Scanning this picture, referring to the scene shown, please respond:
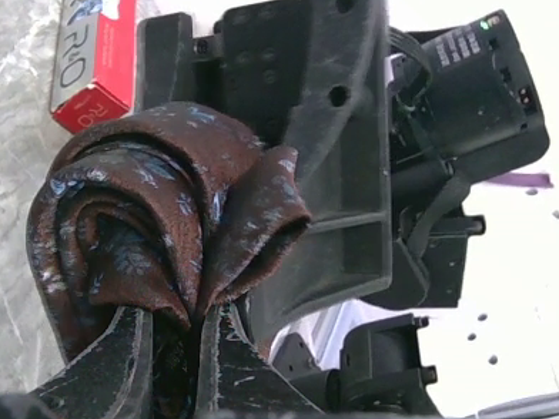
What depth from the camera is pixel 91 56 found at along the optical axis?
0.407 meters

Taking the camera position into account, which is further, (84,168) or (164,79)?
(164,79)

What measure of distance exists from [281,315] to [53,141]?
12.33 inches

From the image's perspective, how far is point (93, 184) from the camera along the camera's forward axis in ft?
0.382

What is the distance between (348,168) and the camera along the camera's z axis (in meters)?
0.190

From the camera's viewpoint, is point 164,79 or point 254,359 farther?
point 164,79

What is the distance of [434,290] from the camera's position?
32.0 centimetres

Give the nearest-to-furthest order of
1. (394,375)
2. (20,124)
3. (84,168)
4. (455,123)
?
(84,168), (455,123), (20,124), (394,375)

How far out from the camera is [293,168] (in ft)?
0.484

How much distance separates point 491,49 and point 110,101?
26.4 cm

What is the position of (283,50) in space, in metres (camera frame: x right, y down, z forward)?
(0.001, -0.057, 0.205)

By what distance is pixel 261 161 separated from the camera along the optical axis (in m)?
0.150

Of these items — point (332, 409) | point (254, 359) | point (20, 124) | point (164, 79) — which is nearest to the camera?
point (254, 359)

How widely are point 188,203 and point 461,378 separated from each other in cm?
33.4

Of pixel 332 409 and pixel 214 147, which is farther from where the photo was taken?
pixel 332 409

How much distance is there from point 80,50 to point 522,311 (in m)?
0.373

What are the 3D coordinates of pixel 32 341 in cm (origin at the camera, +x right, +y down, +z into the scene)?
(-14.8, 7.9, 31.5)

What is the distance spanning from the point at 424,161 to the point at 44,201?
0.662 feet

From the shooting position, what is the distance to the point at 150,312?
11.6 centimetres

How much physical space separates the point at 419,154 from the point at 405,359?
0.196 meters

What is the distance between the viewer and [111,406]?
0.233ft

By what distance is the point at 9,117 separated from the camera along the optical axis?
374mm

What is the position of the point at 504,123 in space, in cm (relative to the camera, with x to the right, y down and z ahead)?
(9.7, -3.7, 25.7)
